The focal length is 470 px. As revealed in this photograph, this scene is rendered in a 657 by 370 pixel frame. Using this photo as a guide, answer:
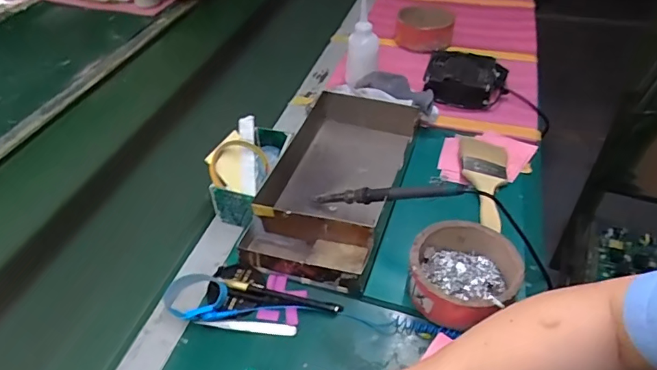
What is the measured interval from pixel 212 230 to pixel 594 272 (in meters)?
0.911

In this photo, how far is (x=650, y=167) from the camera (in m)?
1.033

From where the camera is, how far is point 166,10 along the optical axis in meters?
1.182

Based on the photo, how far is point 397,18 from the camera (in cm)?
102.1

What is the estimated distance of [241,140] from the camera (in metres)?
0.666

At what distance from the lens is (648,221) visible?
1178 mm

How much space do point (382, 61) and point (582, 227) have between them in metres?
0.764

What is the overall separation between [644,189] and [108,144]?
117.0cm

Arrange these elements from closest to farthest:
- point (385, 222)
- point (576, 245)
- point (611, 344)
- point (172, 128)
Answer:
point (611, 344) → point (385, 222) → point (172, 128) → point (576, 245)

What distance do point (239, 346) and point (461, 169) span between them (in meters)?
0.406

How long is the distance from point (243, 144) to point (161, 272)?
0.226 metres

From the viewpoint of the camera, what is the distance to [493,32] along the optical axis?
1.116 meters

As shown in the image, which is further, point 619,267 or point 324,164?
point 619,267

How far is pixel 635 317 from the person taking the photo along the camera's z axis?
1.004 ft

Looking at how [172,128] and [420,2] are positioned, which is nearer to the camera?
[172,128]

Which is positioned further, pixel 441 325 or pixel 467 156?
pixel 467 156

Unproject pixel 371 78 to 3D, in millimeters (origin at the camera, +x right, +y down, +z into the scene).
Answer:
(74, -183, 816)

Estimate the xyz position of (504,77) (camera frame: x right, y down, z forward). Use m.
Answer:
(0.334, -0.205, 0.903)

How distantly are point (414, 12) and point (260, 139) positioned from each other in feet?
1.786

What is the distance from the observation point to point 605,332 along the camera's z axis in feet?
1.057

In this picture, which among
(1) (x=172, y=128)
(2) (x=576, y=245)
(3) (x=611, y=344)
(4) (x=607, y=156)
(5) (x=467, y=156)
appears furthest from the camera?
(2) (x=576, y=245)

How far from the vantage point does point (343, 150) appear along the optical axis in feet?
2.481

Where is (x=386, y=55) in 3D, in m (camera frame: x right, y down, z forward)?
(0.124, -0.277, 1.013)
